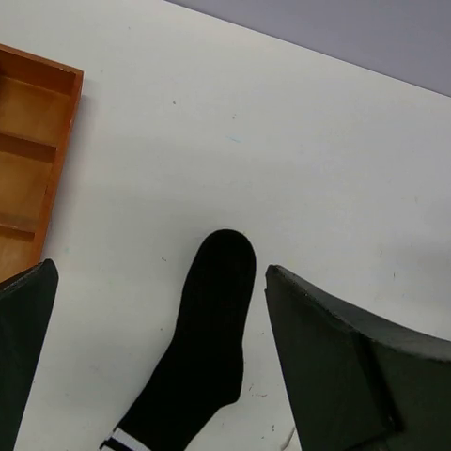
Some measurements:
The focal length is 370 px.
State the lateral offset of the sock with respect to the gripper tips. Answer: 2.8cm to the right
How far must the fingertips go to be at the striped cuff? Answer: roughly 28.3cm
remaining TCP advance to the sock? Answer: roughly 4.1cm
